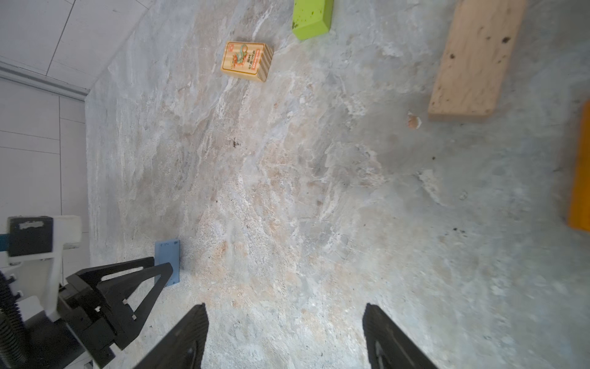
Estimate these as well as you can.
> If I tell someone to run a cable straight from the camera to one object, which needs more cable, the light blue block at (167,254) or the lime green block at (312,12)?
The light blue block.
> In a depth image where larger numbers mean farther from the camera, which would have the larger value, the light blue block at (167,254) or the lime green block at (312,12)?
The light blue block.
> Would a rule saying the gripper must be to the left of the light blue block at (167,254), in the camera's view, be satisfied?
No.
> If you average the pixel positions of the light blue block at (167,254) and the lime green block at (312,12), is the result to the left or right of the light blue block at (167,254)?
Right.
